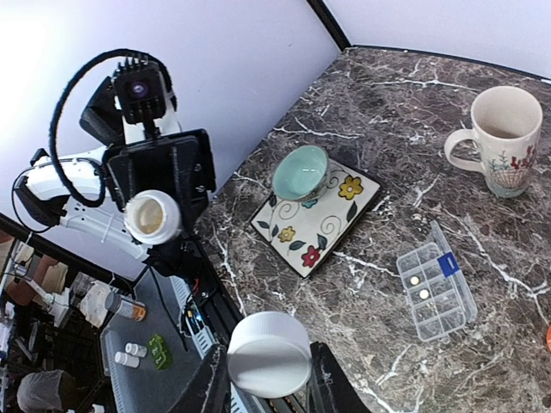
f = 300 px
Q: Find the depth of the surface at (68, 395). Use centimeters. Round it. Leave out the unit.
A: 166
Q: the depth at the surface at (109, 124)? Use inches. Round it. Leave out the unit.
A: 11
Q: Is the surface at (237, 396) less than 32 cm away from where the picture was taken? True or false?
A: False
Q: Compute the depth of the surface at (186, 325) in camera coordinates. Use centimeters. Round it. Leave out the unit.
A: 61
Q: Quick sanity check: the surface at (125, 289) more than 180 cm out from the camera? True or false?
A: False
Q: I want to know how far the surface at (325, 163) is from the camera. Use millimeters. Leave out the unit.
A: 496
